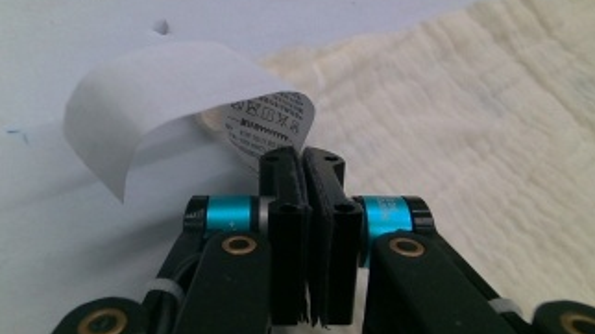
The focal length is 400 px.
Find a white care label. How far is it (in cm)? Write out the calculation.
Pixel: (265, 122)
Edges: (227, 140), (313, 116)
Apparent size = sqrt((313 - 227)**2 + (140 - 116)**2) = 89 px
Physical size ~ 2.4 cm
Distance = focal length * physical size / apparent size = 400 * 2.4 / 89 = 10.8 cm
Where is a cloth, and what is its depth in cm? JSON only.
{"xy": [483, 107], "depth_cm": 15.0}
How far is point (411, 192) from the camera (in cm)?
12.8
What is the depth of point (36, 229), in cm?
10.4
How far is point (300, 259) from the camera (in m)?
0.077
